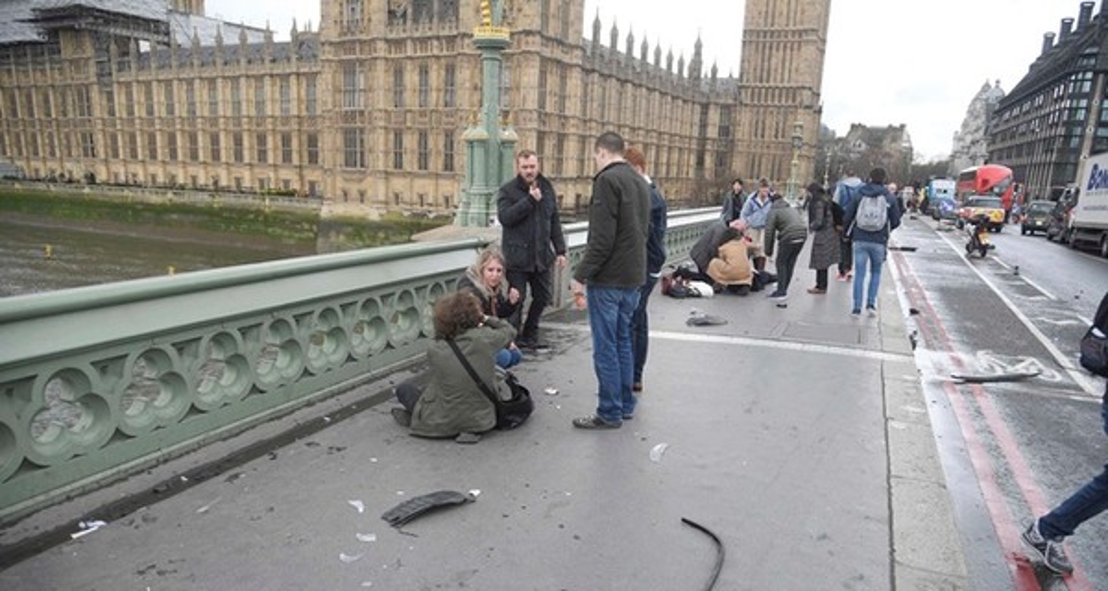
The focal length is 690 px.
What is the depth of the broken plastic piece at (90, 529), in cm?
331.6
